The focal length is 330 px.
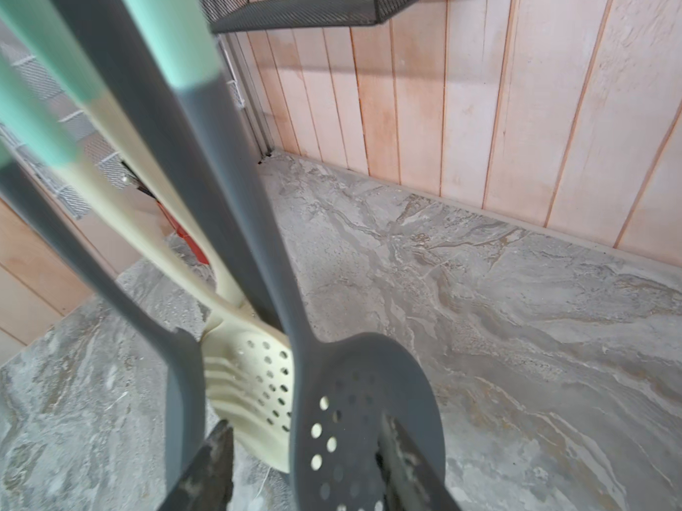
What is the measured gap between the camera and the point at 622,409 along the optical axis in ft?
0.95

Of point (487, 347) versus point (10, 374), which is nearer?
point (487, 347)

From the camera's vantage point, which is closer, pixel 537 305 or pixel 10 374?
pixel 537 305

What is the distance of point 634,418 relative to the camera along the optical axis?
28.5cm

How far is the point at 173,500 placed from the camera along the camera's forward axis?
0.201 feet

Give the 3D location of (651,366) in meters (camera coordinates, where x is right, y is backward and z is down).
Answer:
(0.257, -0.306, 0.087)

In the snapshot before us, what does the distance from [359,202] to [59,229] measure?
44.7 cm

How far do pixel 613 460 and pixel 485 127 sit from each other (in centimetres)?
33.6

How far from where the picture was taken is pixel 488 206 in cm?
49.3

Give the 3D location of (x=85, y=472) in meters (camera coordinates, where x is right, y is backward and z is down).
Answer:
(-0.279, -0.339, 0.220)

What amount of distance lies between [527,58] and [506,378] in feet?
0.99

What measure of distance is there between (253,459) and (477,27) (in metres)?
0.48

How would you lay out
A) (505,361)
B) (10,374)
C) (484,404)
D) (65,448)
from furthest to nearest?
(10,374), (65,448), (505,361), (484,404)

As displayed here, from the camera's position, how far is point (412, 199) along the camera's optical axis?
1.682 feet

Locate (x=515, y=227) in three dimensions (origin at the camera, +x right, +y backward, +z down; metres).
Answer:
(0.213, -0.434, -0.033)

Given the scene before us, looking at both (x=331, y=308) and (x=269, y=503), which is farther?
(x=331, y=308)

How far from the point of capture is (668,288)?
345 mm

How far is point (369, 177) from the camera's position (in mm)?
576

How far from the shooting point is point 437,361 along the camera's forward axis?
0.34 m

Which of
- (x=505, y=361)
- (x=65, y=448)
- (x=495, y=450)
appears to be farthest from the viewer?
(x=65, y=448)

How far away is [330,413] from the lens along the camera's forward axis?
0.527ft

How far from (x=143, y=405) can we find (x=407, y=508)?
1.333 feet

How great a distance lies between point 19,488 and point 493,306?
555 mm
